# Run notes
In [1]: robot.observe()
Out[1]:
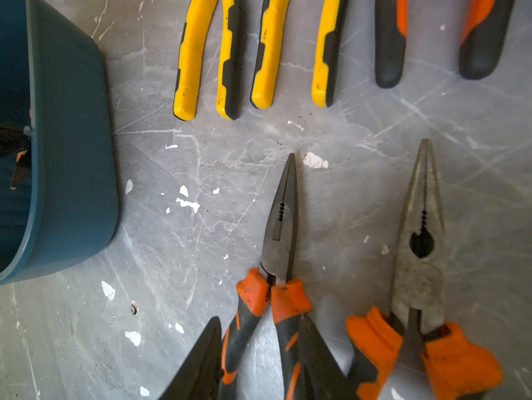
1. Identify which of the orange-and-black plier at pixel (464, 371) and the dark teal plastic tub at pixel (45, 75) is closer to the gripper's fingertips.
The orange-and-black plier
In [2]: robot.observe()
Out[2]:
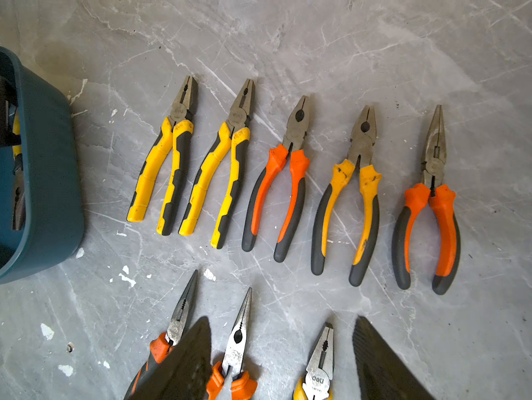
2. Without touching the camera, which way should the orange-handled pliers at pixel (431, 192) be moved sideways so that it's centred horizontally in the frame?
Left
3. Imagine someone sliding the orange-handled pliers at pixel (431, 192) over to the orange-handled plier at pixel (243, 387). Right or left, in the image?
Left
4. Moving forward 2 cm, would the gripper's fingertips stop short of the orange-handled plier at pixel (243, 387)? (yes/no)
Yes
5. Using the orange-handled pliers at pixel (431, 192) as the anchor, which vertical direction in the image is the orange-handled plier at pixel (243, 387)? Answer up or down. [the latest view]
Down
